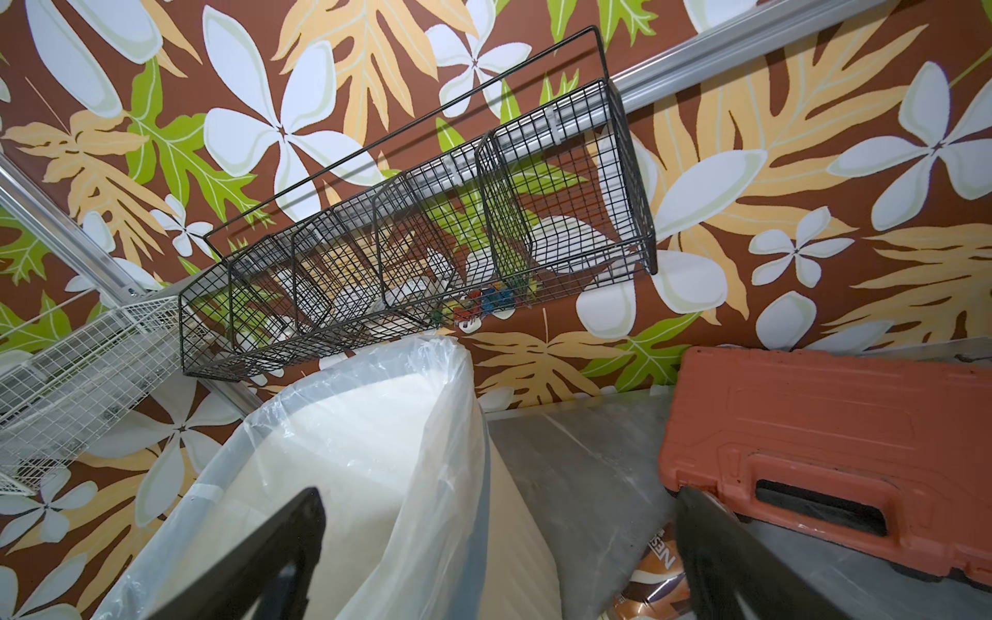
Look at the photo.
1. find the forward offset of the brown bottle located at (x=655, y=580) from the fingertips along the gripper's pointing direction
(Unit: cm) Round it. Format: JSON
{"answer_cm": 11}
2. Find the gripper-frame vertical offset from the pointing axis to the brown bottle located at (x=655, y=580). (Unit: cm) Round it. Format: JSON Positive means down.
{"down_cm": 26}
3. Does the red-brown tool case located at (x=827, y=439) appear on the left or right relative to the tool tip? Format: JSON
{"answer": "right"}
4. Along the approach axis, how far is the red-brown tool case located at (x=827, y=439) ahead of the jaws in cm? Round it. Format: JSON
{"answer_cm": 18}
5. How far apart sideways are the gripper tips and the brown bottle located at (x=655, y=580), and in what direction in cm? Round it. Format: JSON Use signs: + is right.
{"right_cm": 15}
